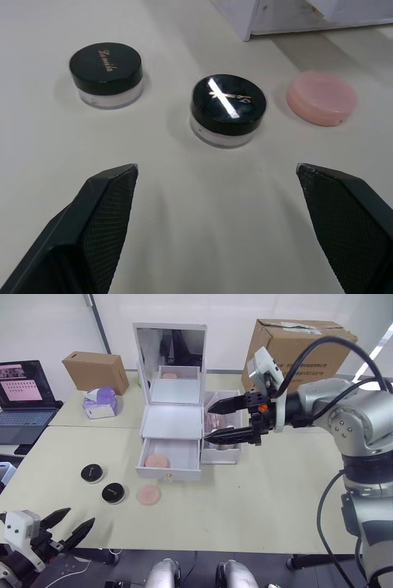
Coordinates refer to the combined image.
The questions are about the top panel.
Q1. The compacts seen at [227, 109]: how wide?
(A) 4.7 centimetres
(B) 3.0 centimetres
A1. (A) 4.7 centimetres

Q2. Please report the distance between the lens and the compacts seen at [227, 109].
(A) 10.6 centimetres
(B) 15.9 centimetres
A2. (B) 15.9 centimetres

